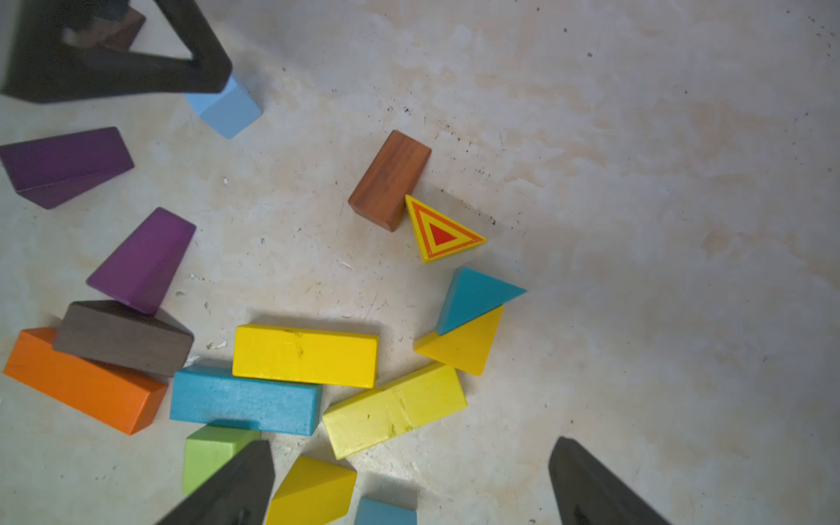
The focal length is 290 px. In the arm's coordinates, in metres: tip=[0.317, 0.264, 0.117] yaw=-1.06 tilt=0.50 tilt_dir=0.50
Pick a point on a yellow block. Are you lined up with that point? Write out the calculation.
Yellow block: at (424, 396)
Where the gripper would land: (415, 369)
Gap right in the picture ≈ 0.006 m
Gap up in the picture ≈ -0.015 m
Picture right, in the arm's axes = (cos(yaw), sin(yaw)) = (cos(-1.06), sin(-1.06)) = (0.489, -0.872)
Picture up, in the arm's axes = (-sin(yaw), cos(yaw)) = (0.872, 0.489)
Move = gap right × picture right + gap up × picture up = 0.006 × (0.489, -0.872) + (-0.015) × (0.872, 0.489) = (-0.010, -0.013) m
Target = tip + move = (0.317, 0.264) + (-0.010, -0.013) = (0.307, 0.251) m
Distance to move = √((-0.010)² + (-0.013)²) = 0.016 m
Lined up (within 0.02 m)? 0.016 < 0.02, so yes
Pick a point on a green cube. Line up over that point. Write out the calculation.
Green cube: at (214, 443)
Where the gripper would land: (415, 369)
Gap right in the picture ≈ -0.116 m
Gap up in the picture ≈ -0.036 m
Picture right, in the arm's axes = (cos(yaw), sin(yaw)) = (cos(-1.06), sin(-1.06)) = (0.489, -0.872)
Picture up, in the arm's axes = (-sin(yaw), cos(yaw)) = (0.872, 0.489)
Move = gap right × picture right + gap up × picture up = -0.116 × (0.489, -0.872) + (-0.036) × (0.872, 0.489) = (-0.088, 0.084) m
Target = tip + move = (0.317, 0.264) + (-0.088, 0.084) = (0.229, 0.348) m
Distance to move = √((-0.088)² + 0.084²) = 0.122 m
Lined up before moving (within 0.02 m)? 0.122 ≥ 0.02, so no
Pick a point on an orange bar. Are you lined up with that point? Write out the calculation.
Orange bar: at (112, 392)
Where the gripper would land: (415, 369)
Gap right in the picture ≈ -0.190 m
Gap up in the picture ≈ -0.013 m
Picture right, in the arm's axes = (cos(yaw), sin(yaw)) = (cos(-1.06), sin(-1.06)) = (0.489, -0.872)
Picture up, in the arm's axes = (-sin(yaw), cos(yaw)) = (0.872, 0.489)
Move = gap right × picture right + gap up × picture up = -0.190 × (0.489, -0.872) + (-0.013) × (0.872, 0.489) = (-0.104, 0.159) m
Target = tip + move = (0.317, 0.264) + (-0.104, 0.159) = (0.213, 0.423) m
Distance to move = √((-0.104)² + 0.159²) = 0.190 m
Lined up (within 0.02 m)? 0.190 ≥ 0.02, so no
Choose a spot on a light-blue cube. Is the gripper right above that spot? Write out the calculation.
Light-blue cube: at (229, 110)
Where the gripper would land: (415, 369)
Gap right in the picture ≈ -0.119 m
Gap up in the picture ≈ 0.152 m
Picture right, in the arm's axes = (cos(yaw), sin(yaw)) = (cos(-1.06), sin(-1.06)) = (0.489, -0.872)
Picture up, in the arm's axes = (-sin(yaw), cos(yaw)) = (0.872, 0.489)
Move = gap right × picture right + gap up × picture up = -0.119 × (0.489, -0.872) + 0.152 × (0.872, 0.489) = (0.074, 0.178) m
Target = tip + move = (0.317, 0.264) + (0.074, 0.178) = (0.391, 0.442) m
Distance to move = √(0.074² + 0.178²) = 0.193 m
Lined up (within 0.02 m)? 0.193 ≥ 0.02, so no
